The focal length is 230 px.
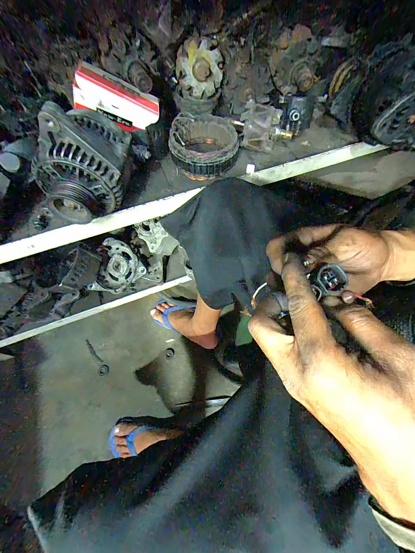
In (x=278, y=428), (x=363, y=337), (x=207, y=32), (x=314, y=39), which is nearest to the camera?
(x=363, y=337)

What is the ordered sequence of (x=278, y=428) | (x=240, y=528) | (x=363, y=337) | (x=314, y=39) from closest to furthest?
1. (x=363, y=337)
2. (x=240, y=528)
3. (x=278, y=428)
4. (x=314, y=39)

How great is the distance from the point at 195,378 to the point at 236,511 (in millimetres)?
528

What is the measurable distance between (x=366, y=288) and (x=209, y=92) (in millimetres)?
500

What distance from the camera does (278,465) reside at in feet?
0.75

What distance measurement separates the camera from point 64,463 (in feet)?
2.02

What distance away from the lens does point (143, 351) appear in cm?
75.6

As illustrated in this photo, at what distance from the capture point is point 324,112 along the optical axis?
47.4cm

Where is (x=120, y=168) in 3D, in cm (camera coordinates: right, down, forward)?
(-12.8, -15.8, 33.6)

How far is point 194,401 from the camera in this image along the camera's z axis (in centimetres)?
68.4

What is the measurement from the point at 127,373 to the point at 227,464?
582 mm

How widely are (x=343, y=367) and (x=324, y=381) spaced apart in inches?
0.53

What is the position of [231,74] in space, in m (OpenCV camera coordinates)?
(0.048, -0.413, 0.467)

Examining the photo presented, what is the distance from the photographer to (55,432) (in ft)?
2.14

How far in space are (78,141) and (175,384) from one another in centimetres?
66.0

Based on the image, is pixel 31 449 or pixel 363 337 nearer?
pixel 363 337

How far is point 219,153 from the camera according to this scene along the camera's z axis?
41.2 cm

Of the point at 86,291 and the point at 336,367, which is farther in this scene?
the point at 86,291

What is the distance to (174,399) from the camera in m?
0.69

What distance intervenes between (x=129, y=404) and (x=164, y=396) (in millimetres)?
110

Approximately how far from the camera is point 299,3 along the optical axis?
0.37 metres

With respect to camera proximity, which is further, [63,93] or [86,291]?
[86,291]

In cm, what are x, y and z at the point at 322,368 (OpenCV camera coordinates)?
(6.9, 5.5, 13.7)
